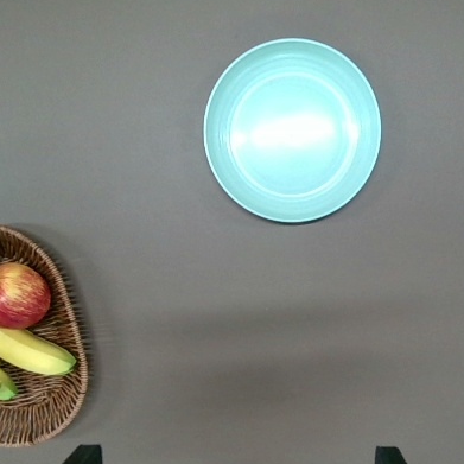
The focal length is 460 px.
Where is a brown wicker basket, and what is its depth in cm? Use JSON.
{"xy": [45, 406], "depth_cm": 57.8}
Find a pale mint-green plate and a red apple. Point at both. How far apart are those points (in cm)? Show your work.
Pale mint-green plate: at (293, 122), depth ≈ 52.6 cm
Red apple: at (11, 297), depth ≈ 49.5 cm
Offset in the image plane ≈ 36.6 cm
Depth offset = 52.6 - 49.5 = 3.1 cm
Total distance = sqrt(offset in the image plane^2 + depth offset^2) = sqrt(36.6^2 + 3.1^2) = 36.7 cm
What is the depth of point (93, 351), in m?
0.576
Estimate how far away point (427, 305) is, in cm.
56.3
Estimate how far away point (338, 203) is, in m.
0.523
